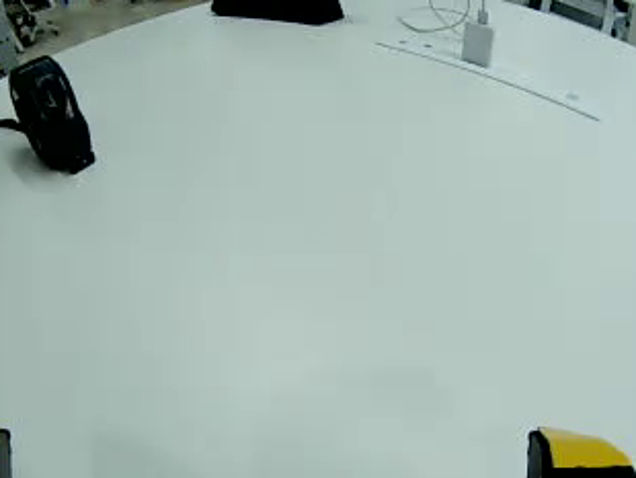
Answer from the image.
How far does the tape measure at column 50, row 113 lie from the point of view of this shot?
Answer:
It's 11.2 inches away.
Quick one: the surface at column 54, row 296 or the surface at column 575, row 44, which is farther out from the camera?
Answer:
The surface at column 575, row 44 is the farther one.
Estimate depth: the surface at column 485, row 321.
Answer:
8.2 inches or so.
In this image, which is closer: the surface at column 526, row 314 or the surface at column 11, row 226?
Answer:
The surface at column 526, row 314 is nearer the lens.
